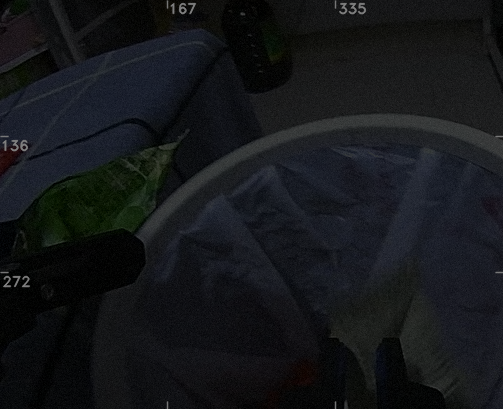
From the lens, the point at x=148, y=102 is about 338 millimeters away.
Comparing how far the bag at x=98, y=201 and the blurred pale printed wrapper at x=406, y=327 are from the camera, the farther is the bag.
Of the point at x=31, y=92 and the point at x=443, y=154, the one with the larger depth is the point at x=31, y=92.
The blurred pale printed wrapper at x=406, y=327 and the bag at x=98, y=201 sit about 114 millimeters from each other.
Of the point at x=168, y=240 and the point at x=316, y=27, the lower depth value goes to the point at x=168, y=240.
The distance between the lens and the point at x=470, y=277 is 237 millimeters.
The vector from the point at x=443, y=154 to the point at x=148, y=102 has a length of 228 millimeters.
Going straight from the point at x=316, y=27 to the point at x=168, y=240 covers 1153 millimeters.
